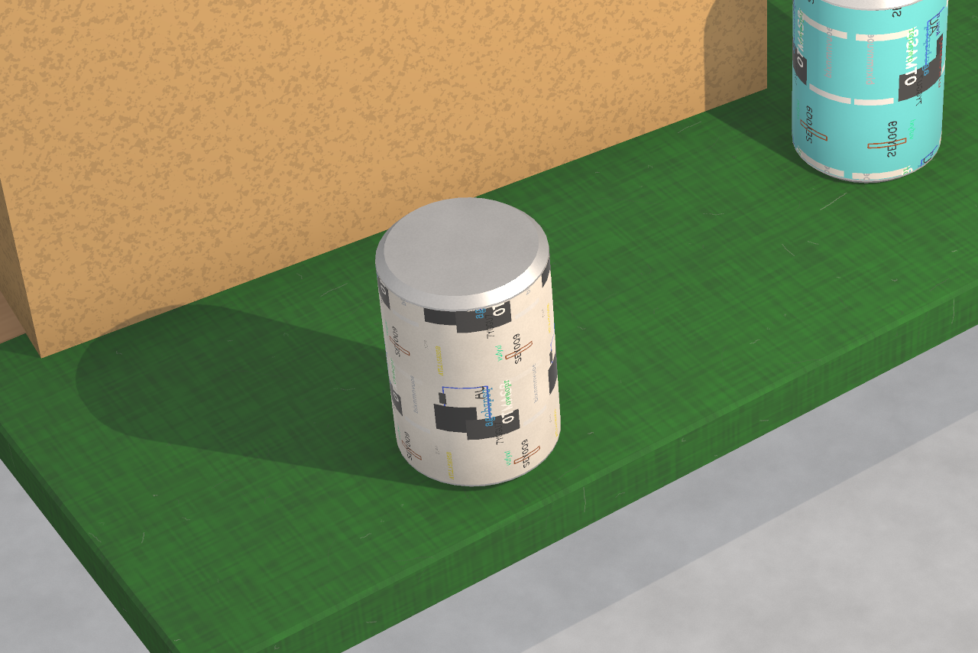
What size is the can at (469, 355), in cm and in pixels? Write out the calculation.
Actual size ~ 12.7 cm
Endpoints: (457, 198), (479, 486)
Apparent size = sqrt((479 - 457)**2 + (486 - 198)**2) = 289 px
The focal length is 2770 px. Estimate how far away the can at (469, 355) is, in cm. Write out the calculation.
Depth = focal length * actual size / apparent size = 2770 * 12.7 / 289 = 121.7 cm
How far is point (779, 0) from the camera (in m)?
1.49
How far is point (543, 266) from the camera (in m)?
1.17
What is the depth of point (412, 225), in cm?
118.7
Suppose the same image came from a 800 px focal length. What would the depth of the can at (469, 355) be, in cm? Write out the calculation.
Depth = focal length * actual size / apparent size = 800 * 12.7 / 289 = 35.2 cm
